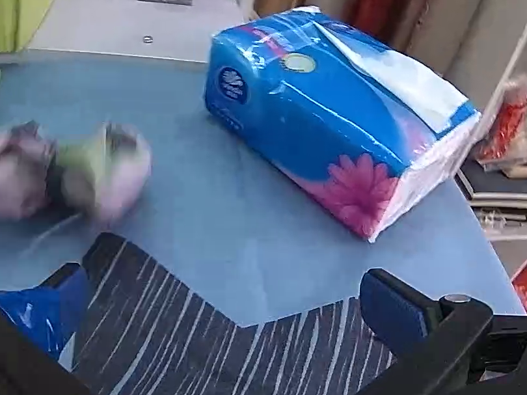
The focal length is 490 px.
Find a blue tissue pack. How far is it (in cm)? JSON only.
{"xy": [350, 117], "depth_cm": 22.9}
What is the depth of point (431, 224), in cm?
26.2
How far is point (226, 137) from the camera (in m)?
0.289
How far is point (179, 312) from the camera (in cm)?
19.3
